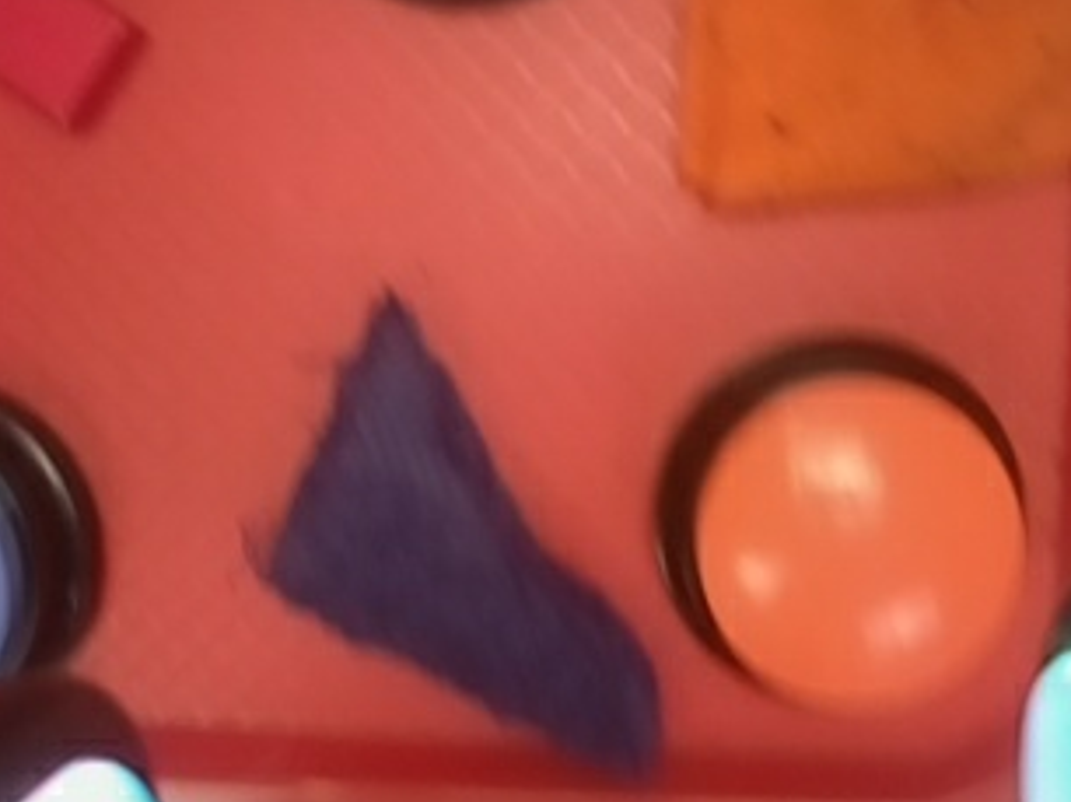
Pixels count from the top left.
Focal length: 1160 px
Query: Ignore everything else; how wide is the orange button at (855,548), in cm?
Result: 7.0 centimetres
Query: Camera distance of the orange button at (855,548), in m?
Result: 0.243 metres
